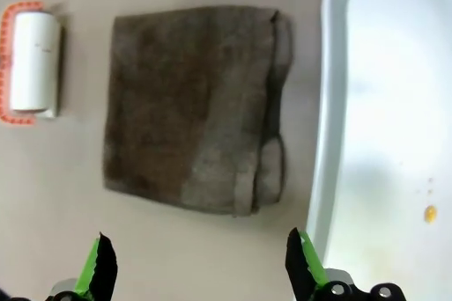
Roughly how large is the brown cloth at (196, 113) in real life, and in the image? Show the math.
Actual size ≈ 16.3 cm
Edge pixels: (191, 208), (203, 8)
Size in the image = √((203 − 191)² + (208 − 8)²) = 200 px
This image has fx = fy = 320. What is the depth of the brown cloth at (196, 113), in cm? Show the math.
Distance from the camera = focal length × actual size ÷ size in the image = 320 × 16.3 ÷ 200 = 26.1 cm
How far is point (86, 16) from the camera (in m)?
0.315
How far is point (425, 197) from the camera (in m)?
0.188
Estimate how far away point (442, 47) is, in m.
0.170
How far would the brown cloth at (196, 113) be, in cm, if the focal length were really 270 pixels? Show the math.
Distance from the camera = focal length × actual size ÷ size in the image = 270 × 16.3 ÷ 200 = 22.0 cm
